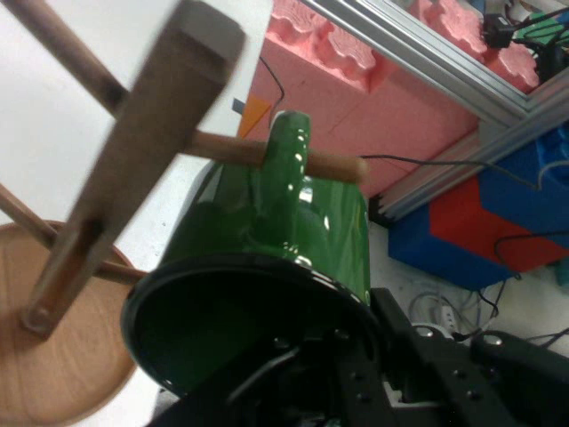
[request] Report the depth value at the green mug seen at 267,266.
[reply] 0.132 m
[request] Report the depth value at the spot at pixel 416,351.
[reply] 0.127 m
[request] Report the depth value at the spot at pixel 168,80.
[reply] 0.153 m
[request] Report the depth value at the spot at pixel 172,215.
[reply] 0.483 m
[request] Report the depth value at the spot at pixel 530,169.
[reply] 1.124 m
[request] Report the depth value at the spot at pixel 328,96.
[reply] 1.197 m
